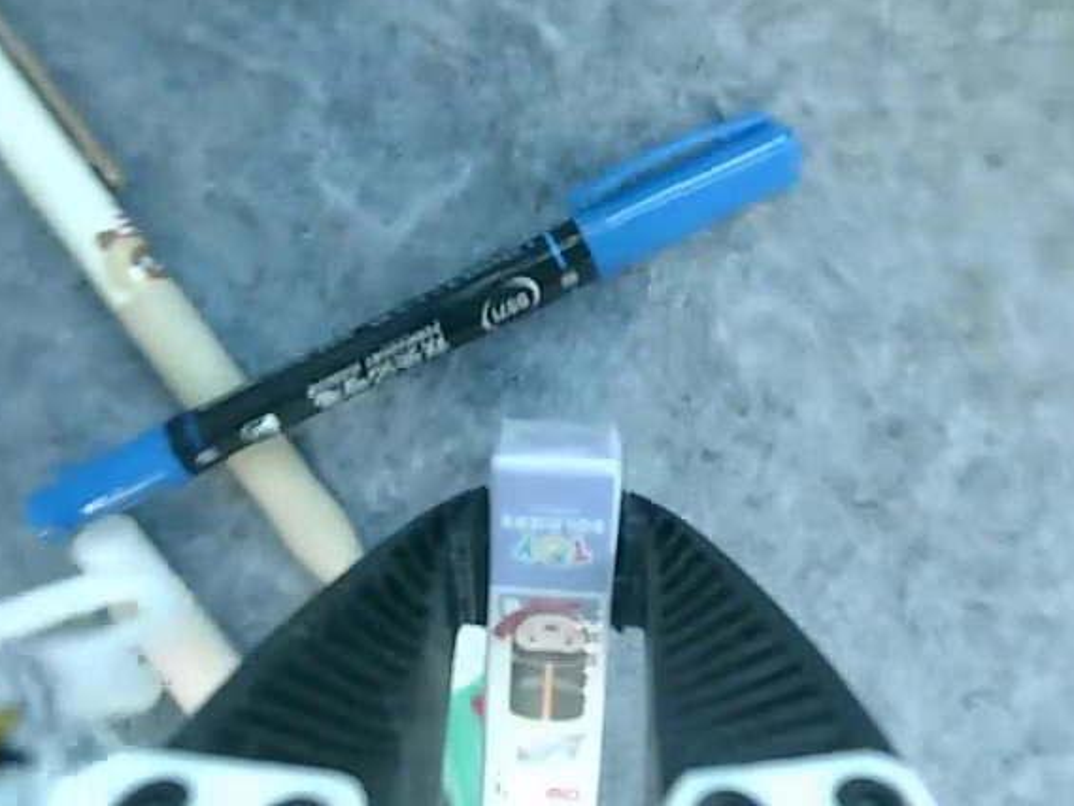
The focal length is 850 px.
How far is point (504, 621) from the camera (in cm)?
11.7
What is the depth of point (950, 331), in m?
0.161
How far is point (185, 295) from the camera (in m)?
0.157
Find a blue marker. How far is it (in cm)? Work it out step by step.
Pixel: (431, 325)
Endpoints: (27, 510), (792, 132)
Apparent size = √((792 − 27)² + (510 − 132)²) = 853 px
True size ≈ 15.0 cm
Depth = focal length × true size ÷ apparent size = 850 × 15.0 ÷ 853 = 14.9 cm
